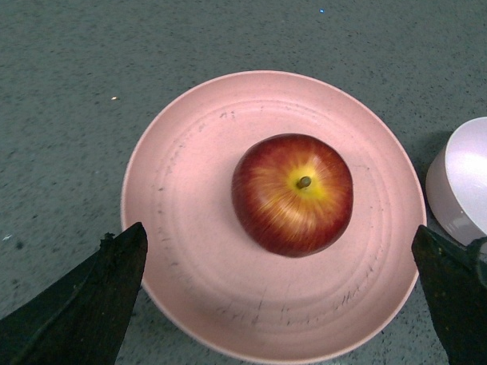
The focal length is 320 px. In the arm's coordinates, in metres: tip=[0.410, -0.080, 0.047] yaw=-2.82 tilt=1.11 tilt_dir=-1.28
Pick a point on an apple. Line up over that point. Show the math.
Apple: pixel (291, 180)
Spot straight below the gripper: (245, 315)
Error right in the image: about 0.019 m
Error up in the image: about 0.060 m
Image right, in the arm's axes = (cos(yaw), sin(yaw)) = (cos(-2.82), sin(-2.82)) = (-0.949, -0.316)
Image up, in the arm's axes = (-sin(yaw), cos(yaw)) = (0.316, -0.949)
Move = error right * image right + error up * image up = 0.019 * (-0.949, -0.316) + 0.060 * (0.316, -0.949) = (0.001, -0.063) m
Target = tip + move = (0.410, -0.080) + (0.001, -0.063) = (0.411, -0.143) m
Distance to move = sqrt(0.001^2 + (-0.063)^2) = 0.063 m
Lined up before moving (within 0.02 m)? 0.063 >= 0.02, so no
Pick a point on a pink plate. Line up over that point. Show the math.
Pink plate: pixel (257, 305)
Spot straight below the gripper: (245, 315)
Error right in the image: about 0.008 m
Error up in the image: about 0.007 m
Image right, in the arm's axes = (cos(yaw), sin(yaw)) = (cos(-2.82), sin(-2.82)) = (-0.949, -0.316)
Image up, in the arm's axes = (-sin(yaw), cos(yaw)) = (0.316, -0.949)
Move = error right * image right + error up * image up = 0.008 * (-0.949, -0.316) + 0.007 * (0.316, -0.949) = (-0.005, -0.009) m
Target = tip + move = (0.410, -0.080) + (-0.005, -0.009) = (0.405, -0.089) m
Distance to move = sqrt((-0.005)^2 + (-0.009)^2) = 0.010 m
Lined up before moving (within 0.02 m)? 0.010 < 0.02, so yes
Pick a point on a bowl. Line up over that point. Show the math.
Bowl: pixel (465, 173)
Spot straight below the gripper: (245, 315)
Error right in the image: about 0.201 m
Error up in the image: about 0.125 m
Image right, in the arm's axes = (cos(yaw), sin(yaw)) = (cos(-2.82), sin(-2.82)) = (-0.949, -0.316)
Image up, in the arm's axes = (-sin(yaw), cos(yaw)) = (0.316, -0.949)
Move = error right * image right + error up * image up = 0.201 * (-0.949, -0.316) + 0.125 * (0.316, -0.949) = (-0.151, -0.182) m
Target = tip + move = (0.410, -0.080) + (-0.151, -0.182) = (0.259, -0.262) m
Distance to move = sqrt((-0.151)^2 + (-0.182)^2) = 0.236 m
Lined up before moving (within 0.02 m)? 0.236 >= 0.02, so no
